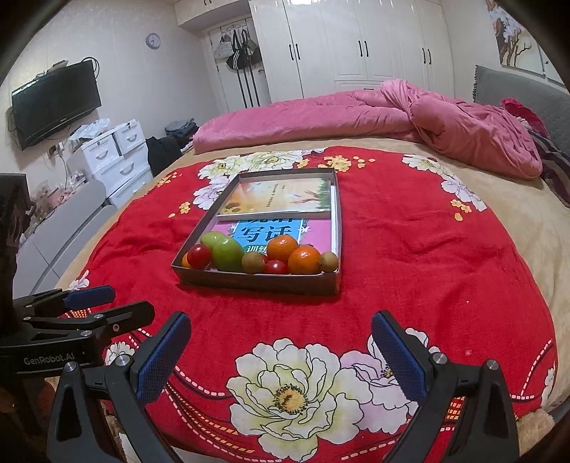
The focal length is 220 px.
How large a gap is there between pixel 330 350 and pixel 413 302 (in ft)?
0.349

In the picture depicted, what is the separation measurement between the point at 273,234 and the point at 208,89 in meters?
3.405

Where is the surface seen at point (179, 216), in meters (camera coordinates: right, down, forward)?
(-0.219, -0.070, 0.424)

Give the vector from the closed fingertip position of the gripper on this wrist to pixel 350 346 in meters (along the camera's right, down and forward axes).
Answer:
(0.064, 0.056, 0.058)

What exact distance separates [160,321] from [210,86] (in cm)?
359.1

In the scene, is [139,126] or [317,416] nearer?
[317,416]

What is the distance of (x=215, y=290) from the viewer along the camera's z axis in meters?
0.274

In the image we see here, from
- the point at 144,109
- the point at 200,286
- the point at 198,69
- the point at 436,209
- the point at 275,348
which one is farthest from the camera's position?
the point at 198,69

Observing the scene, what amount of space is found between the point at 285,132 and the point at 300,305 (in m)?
0.695

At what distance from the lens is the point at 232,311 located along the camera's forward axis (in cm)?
24.7

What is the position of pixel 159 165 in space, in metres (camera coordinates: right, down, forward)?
(-0.973, -0.663, 1.433)

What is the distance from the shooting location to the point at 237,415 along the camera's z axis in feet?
0.523

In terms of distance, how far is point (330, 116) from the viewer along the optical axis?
695 mm

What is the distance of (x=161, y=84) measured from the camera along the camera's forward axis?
165.0 centimetres

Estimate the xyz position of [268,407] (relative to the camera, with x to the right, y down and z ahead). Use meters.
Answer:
(-0.013, 0.144, 0.161)

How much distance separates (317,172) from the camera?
1.479 feet

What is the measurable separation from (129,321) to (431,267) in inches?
12.62

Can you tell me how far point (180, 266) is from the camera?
11.48 inches

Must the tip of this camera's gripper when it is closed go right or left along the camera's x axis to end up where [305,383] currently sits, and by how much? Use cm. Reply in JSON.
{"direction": "right", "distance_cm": 2.0}

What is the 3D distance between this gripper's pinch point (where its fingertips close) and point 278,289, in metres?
0.125

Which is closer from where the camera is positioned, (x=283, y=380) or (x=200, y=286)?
(x=283, y=380)

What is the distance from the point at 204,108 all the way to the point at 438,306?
338.0 cm

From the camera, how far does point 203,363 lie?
0.662 ft

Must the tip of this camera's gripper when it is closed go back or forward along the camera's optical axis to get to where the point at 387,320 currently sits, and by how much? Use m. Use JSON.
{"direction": "back", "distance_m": 0.035}

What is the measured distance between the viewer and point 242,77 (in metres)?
2.516

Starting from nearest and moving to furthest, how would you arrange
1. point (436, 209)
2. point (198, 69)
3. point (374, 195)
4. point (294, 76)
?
point (436, 209)
point (374, 195)
point (294, 76)
point (198, 69)

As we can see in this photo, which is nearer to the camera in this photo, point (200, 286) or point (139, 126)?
point (200, 286)
